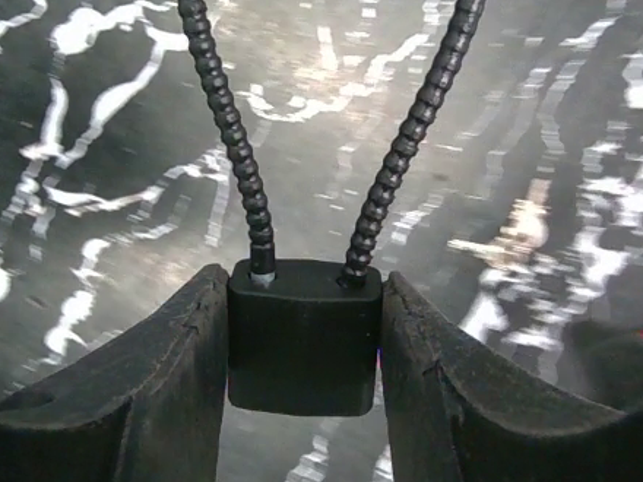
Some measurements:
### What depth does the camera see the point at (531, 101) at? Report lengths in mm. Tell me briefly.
The distance from the camera to the point at (531, 101) is 285 millimeters.

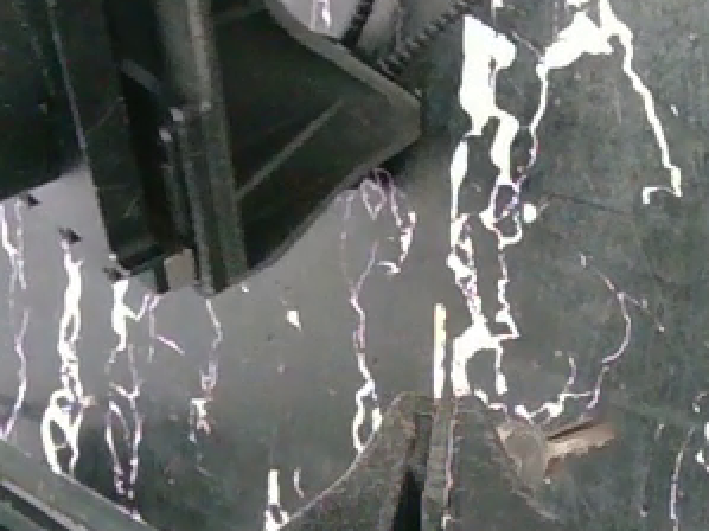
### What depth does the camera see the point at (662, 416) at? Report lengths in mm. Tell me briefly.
The distance from the camera to the point at (662, 416) is 241 millimeters.

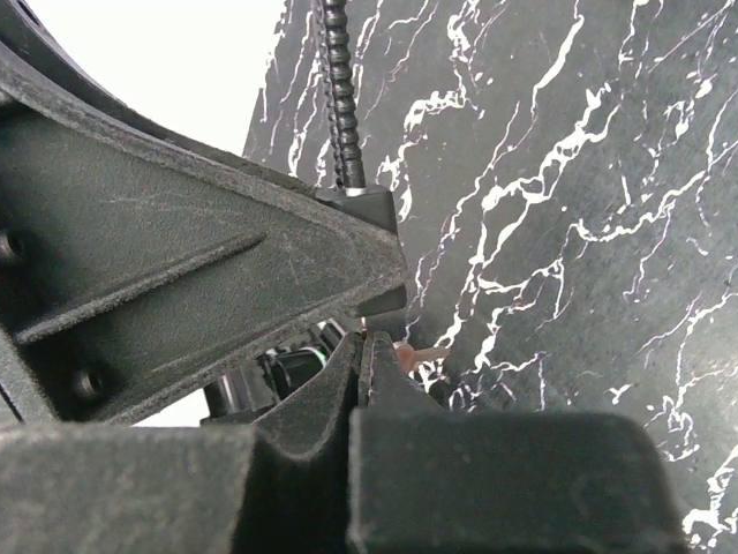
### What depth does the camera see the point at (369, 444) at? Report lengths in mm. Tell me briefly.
The distance from the camera to the point at (369, 444) is 39 millimeters.

